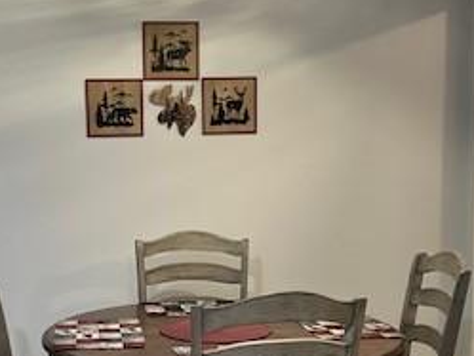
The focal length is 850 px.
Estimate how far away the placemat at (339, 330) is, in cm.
292.4
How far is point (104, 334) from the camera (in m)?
2.877
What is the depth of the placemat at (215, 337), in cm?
288.7
